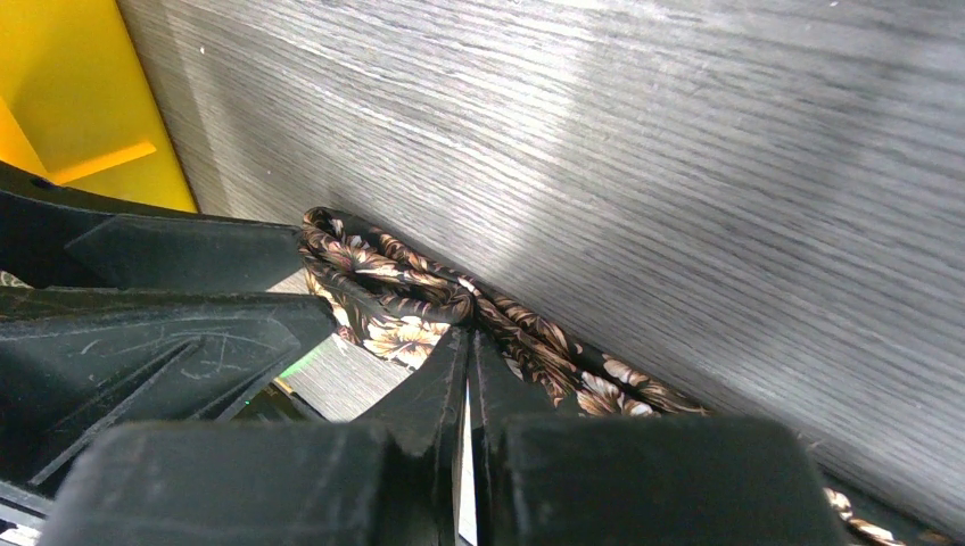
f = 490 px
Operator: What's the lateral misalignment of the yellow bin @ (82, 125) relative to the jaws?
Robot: Estimate: 152 mm left.
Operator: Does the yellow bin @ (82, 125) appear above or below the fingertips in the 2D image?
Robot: The yellow bin @ (82, 125) appears above the fingertips in the 2D image.
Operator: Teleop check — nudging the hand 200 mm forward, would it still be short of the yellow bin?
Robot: no
